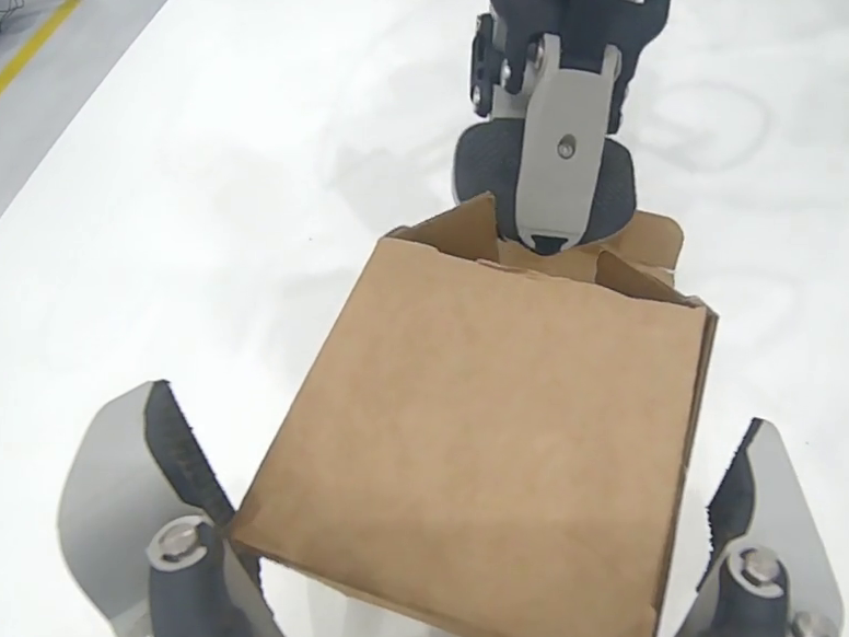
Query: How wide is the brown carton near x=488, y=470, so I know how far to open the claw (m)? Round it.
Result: About 0.08 metres
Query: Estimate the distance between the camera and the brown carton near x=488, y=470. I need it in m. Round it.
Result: About 0.10 metres
